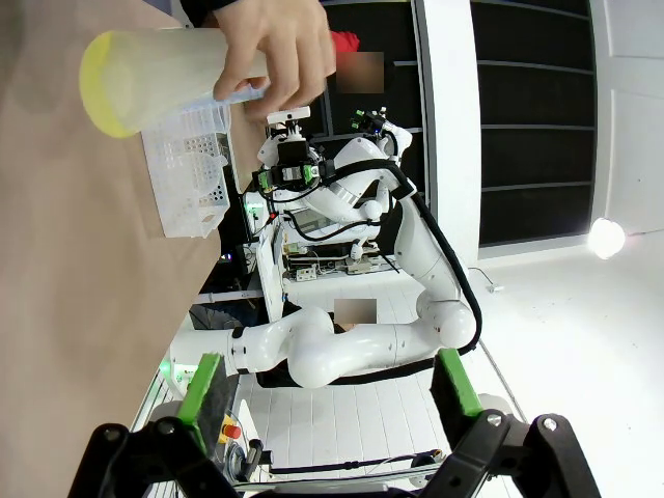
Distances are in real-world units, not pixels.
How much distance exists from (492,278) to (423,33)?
3.216m

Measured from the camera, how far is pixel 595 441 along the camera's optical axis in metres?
2.148

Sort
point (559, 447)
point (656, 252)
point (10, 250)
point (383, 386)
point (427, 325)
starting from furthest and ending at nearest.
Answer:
point (656, 252) > point (383, 386) > point (427, 325) > point (10, 250) > point (559, 447)

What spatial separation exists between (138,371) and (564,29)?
5.907m

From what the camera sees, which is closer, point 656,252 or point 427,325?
point 427,325

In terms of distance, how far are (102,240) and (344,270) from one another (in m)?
4.699

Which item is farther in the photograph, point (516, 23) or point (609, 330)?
point (516, 23)

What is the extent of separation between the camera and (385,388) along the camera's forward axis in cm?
317.1

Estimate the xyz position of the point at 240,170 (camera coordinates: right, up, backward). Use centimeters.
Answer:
(-44.5, 41.7, -178.8)

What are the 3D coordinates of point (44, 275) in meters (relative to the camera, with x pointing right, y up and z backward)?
(-0.281, -0.020, -0.293)

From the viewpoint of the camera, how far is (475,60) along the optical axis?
13.051 ft

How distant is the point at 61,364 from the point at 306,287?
456.8 centimetres

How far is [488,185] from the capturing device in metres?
4.741

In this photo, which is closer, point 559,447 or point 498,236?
point 559,447

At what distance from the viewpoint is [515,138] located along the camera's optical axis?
4478 mm

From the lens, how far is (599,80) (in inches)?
162.68

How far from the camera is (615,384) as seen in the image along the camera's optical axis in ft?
8.479

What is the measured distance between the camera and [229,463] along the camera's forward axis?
36.27 inches

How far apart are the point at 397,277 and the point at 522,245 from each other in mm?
2051

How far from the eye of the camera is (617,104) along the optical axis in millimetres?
3883

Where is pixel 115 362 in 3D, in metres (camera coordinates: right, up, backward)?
(-0.267, -0.133, -0.401)

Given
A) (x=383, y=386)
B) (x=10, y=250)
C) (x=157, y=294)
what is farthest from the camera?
(x=383, y=386)

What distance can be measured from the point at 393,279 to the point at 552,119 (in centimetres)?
320.6
